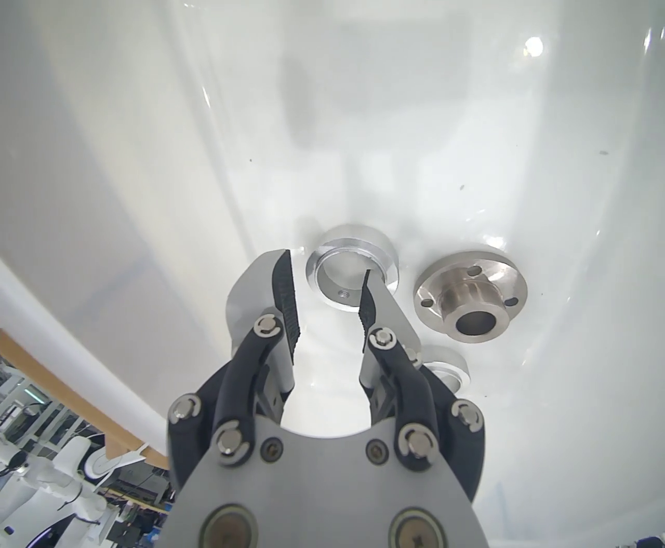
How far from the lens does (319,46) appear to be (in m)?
0.087

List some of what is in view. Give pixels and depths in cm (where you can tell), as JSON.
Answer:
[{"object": "ring collar", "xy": [354, 247]}, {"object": "flange", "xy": [470, 298], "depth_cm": 11.5}]

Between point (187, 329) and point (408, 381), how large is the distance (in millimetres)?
188

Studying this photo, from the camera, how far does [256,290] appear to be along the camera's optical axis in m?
0.095

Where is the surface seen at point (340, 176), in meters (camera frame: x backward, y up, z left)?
(-0.114, 0.046, -0.007)

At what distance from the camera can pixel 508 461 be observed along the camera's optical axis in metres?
0.270

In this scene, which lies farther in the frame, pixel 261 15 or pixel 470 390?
pixel 470 390

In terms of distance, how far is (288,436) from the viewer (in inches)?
2.38

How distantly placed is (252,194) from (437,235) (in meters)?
0.096

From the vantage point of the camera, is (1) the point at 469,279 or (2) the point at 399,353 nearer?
(2) the point at 399,353

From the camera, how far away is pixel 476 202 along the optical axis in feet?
0.358

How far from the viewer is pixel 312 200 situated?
0.123 meters

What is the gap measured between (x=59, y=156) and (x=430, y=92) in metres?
0.178

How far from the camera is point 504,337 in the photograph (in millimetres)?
153

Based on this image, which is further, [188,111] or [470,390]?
[470,390]

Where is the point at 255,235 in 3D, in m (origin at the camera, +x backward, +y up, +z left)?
(-0.143, 0.024, 0.039)

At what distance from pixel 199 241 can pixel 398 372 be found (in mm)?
139

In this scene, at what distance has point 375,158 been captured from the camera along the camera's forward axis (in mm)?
106
